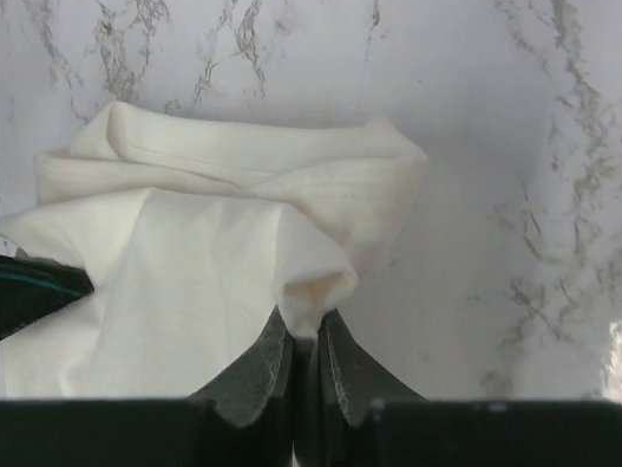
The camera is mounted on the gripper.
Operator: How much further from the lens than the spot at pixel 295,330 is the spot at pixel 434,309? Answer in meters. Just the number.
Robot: 0.084
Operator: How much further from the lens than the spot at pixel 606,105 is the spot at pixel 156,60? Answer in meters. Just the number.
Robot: 0.108
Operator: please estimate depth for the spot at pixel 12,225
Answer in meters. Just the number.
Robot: 0.234
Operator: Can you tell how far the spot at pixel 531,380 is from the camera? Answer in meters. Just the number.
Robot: 0.183
